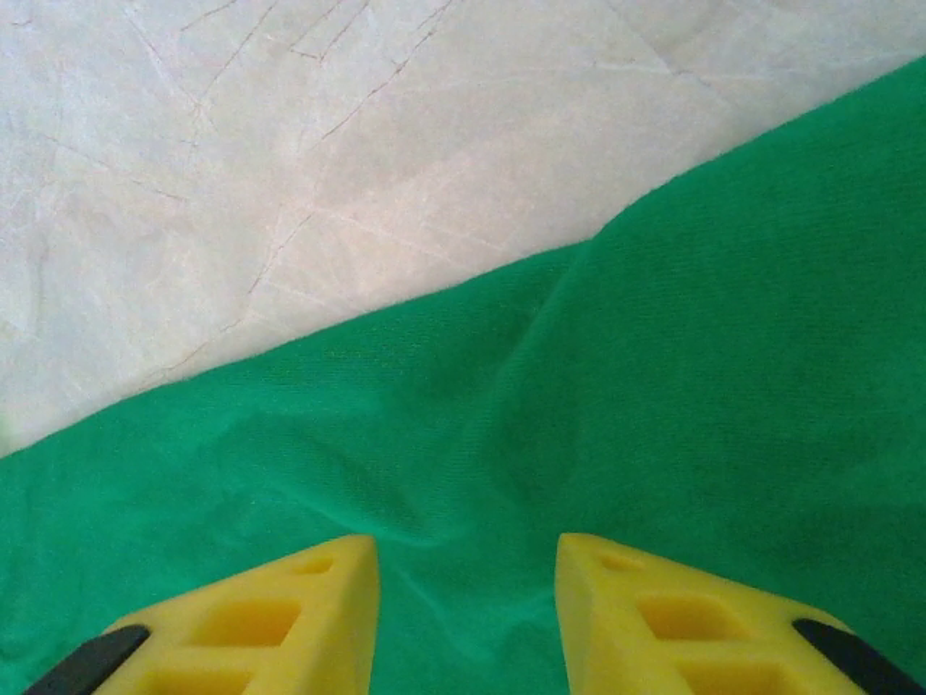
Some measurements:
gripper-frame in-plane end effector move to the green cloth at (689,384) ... right by 0.034 metres, up by 0.030 metres
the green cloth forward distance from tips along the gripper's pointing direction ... 0.007 metres
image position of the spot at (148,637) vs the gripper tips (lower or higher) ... lower
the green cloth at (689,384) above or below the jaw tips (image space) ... above
